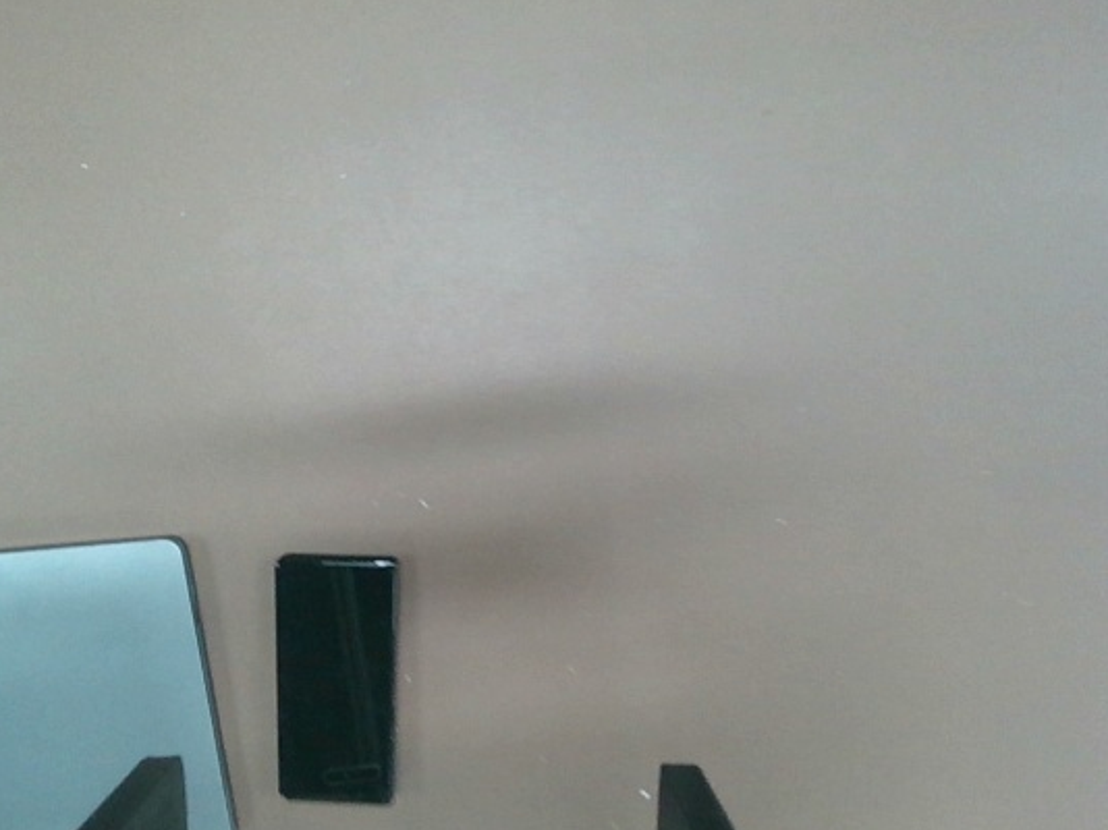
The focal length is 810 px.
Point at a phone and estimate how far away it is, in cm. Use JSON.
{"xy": [335, 677], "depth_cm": 48.8}
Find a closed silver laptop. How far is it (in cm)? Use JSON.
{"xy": [13, 694], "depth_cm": 49.2}
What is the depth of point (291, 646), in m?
0.484
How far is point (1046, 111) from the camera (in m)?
0.428
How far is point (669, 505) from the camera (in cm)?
47.3
